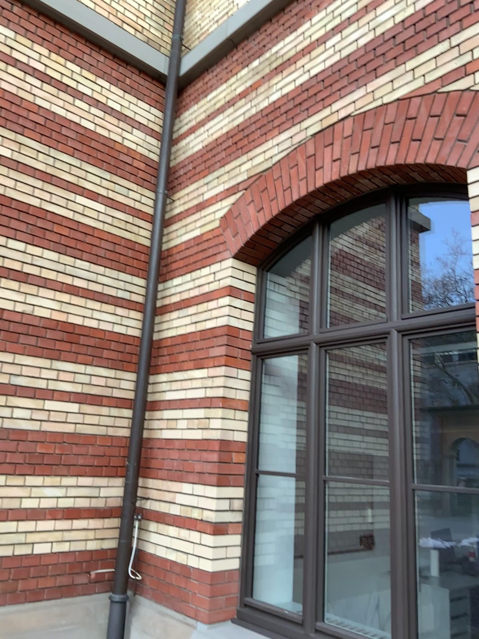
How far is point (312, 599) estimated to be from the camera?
9.98 feet

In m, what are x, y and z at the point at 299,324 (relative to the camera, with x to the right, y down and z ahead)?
(0.45, 0.09, 3.90)

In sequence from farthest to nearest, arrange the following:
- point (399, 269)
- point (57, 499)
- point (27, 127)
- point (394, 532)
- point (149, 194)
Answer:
1. point (149, 194)
2. point (27, 127)
3. point (57, 499)
4. point (399, 269)
5. point (394, 532)

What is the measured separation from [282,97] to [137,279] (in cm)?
175

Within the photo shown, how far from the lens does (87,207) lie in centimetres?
410

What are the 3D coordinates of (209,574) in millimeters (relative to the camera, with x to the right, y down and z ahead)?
(-177, 1598, 3248)

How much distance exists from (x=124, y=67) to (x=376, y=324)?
123 inches

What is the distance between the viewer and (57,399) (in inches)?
147

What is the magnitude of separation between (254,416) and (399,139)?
6.54 feet

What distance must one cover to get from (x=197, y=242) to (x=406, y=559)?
258 cm

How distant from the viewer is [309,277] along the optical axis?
3422mm

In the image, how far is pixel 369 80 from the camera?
3.07 metres

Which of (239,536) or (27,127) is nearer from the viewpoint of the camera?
(239,536)

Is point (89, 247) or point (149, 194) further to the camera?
point (149, 194)

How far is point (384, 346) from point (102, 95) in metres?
3.07

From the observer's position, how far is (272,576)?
12.2ft

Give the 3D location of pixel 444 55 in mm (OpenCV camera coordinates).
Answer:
(1051, -1317, 2715)

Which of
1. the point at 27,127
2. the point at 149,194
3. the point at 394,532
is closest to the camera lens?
the point at 394,532

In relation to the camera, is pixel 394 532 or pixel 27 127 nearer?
pixel 394 532

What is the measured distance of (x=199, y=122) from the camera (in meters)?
4.48

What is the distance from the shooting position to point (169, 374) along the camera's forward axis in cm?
391

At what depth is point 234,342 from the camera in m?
3.65

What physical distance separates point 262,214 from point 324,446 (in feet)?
5.09
